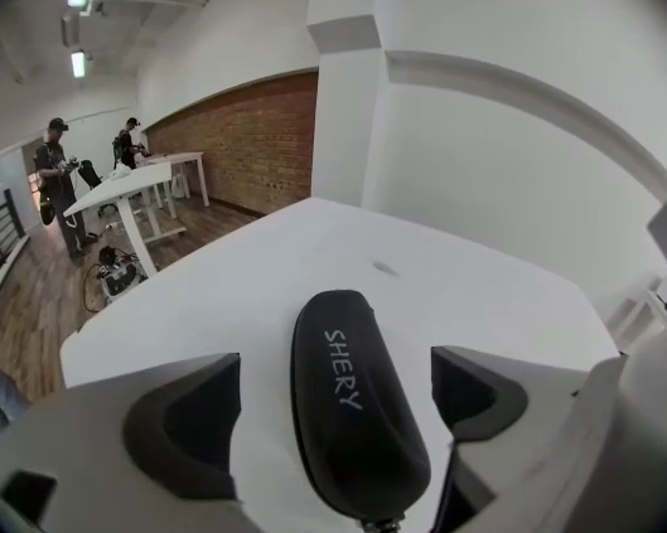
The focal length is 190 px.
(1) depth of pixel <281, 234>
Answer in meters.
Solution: 0.330 m
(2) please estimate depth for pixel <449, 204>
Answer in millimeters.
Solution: 1070 mm
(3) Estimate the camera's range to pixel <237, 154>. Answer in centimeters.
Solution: 161.4 cm
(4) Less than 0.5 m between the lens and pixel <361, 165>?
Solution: no
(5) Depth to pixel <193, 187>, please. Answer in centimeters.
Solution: 216.0 cm
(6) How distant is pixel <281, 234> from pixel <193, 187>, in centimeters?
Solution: 280.7 cm
